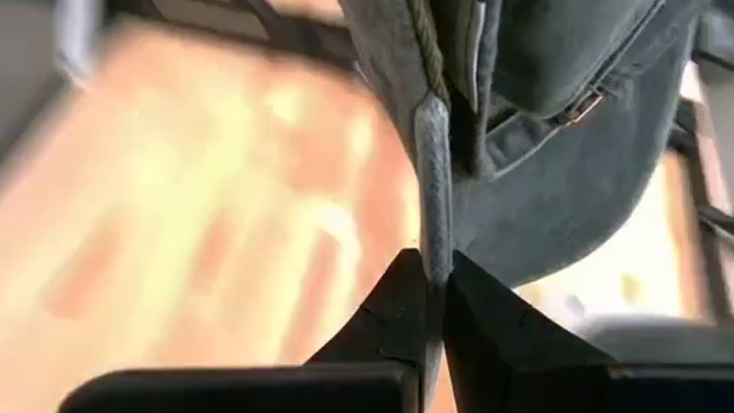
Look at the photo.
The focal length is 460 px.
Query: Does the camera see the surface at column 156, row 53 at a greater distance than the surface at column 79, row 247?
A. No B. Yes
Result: B.
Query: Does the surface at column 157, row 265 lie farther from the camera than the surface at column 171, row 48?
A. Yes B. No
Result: B.
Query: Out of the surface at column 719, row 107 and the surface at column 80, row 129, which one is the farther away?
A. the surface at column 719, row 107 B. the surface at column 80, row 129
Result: A.
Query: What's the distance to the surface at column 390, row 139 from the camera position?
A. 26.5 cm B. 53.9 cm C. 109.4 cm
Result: B.
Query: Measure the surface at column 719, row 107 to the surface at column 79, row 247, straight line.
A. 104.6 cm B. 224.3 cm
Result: B.
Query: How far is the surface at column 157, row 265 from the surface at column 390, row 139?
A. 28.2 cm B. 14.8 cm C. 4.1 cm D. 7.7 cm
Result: A.
